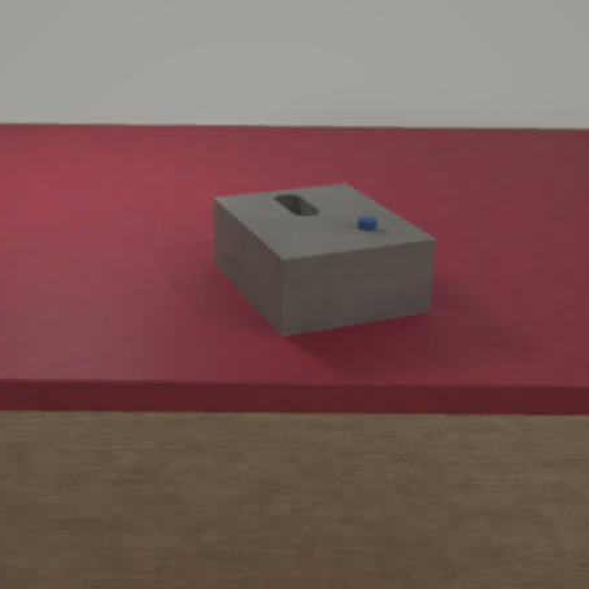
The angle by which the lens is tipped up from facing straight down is 67°.
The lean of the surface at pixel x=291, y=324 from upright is 0°.
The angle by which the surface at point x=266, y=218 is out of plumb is 90°.
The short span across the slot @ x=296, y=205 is 3 centimetres.
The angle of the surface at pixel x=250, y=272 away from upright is 0°.
